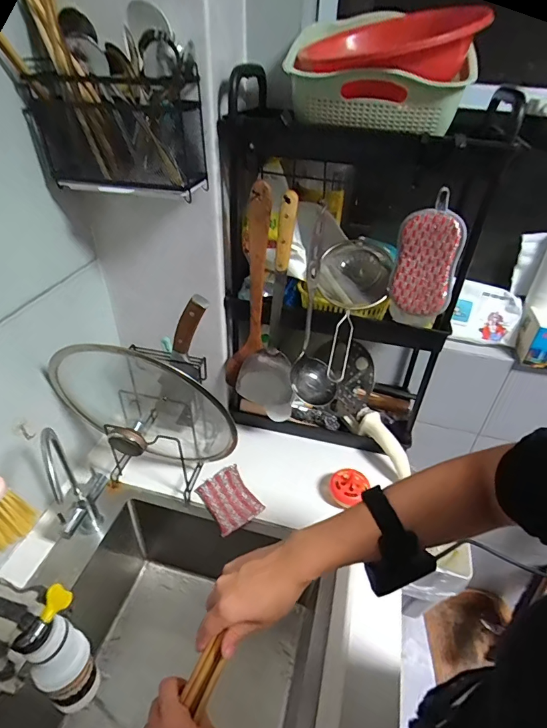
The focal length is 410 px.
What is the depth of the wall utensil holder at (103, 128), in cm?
54.1
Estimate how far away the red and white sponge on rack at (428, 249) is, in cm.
57.6
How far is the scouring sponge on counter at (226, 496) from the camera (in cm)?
72.8
